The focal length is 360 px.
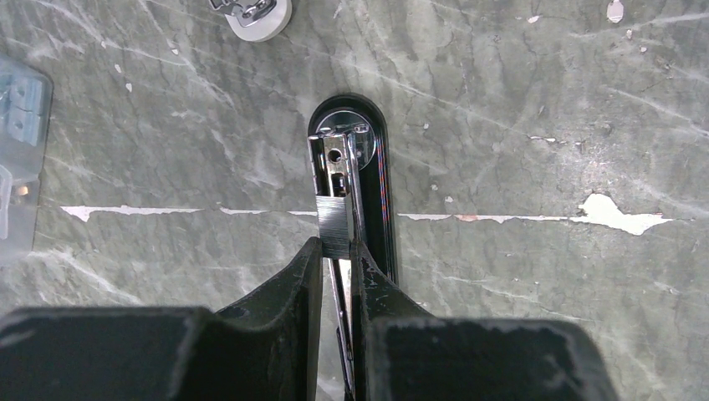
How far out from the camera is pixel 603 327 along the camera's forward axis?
17.3 cm

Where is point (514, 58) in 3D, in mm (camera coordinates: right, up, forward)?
(67, 60, 148)

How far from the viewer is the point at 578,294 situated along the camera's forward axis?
0.171m

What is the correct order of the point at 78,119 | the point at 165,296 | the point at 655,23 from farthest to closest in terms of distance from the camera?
the point at 165,296 → the point at 78,119 → the point at 655,23

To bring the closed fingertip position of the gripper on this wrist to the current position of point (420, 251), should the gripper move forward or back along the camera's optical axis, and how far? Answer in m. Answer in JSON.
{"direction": "forward", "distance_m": 0.033}

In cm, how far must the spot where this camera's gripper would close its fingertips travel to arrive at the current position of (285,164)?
5.9

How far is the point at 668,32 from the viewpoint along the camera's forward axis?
135 millimetres

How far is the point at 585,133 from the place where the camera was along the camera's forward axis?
15.1 cm

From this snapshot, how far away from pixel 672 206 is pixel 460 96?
101 millimetres

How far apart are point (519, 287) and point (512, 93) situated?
9.3cm

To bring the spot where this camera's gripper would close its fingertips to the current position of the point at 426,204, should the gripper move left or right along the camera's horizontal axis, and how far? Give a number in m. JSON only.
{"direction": "right", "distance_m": 0.041}

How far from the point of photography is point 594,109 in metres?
0.147

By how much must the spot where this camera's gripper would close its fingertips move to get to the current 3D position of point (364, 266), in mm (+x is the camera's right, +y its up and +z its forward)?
(9, -2, -41)

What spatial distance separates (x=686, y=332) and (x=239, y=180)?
0.748 ft

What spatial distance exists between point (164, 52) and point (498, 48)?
0.525 ft

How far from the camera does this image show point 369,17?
0.156 meters

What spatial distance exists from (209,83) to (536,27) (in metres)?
0.151

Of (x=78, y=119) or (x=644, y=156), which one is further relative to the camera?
(x=78, y=119)

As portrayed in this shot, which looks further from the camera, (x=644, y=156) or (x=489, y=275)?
(x=489, y=275)

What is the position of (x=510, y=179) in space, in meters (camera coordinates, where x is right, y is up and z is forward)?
(0.071, 0.011, 0.163)

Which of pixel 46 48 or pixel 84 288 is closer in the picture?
pixel 46 48

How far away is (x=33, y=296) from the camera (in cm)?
25.8

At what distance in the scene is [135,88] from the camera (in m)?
0.191

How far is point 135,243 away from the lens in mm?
222

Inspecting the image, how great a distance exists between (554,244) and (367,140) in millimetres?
99

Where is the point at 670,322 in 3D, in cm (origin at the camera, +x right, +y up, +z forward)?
(14.7, -5.5, 16.5)

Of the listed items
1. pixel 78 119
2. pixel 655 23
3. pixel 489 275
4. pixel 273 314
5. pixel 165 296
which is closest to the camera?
pixel 273 314
